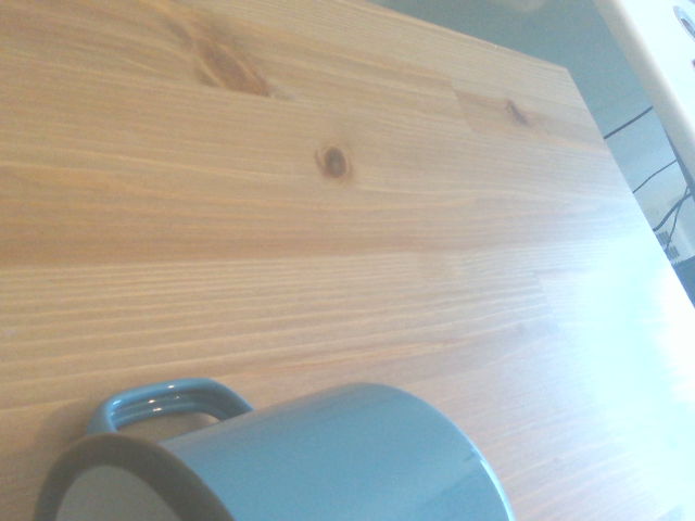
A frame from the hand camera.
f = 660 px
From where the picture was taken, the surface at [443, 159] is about 14.3 inches away.
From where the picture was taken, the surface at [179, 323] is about 8.5 inches away.
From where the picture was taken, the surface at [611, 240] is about 17.5 inches away.
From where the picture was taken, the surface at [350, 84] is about 13.4 inches away.
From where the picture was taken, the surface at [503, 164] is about 15.8 inches away.
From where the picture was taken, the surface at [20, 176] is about 8.1 inches away.
